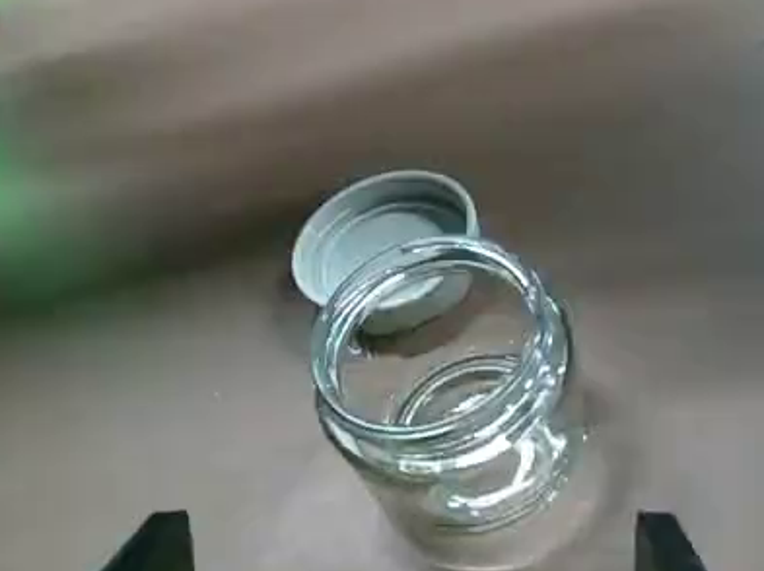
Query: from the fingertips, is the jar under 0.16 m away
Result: yes
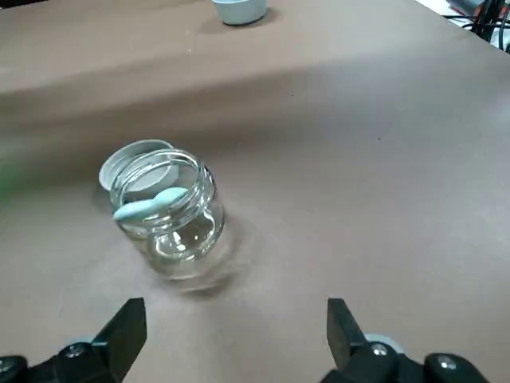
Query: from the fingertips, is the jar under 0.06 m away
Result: no
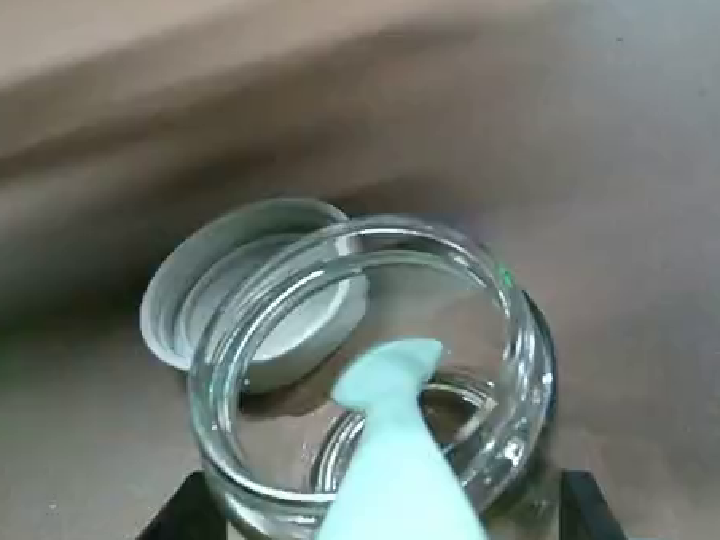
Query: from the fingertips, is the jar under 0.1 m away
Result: yes
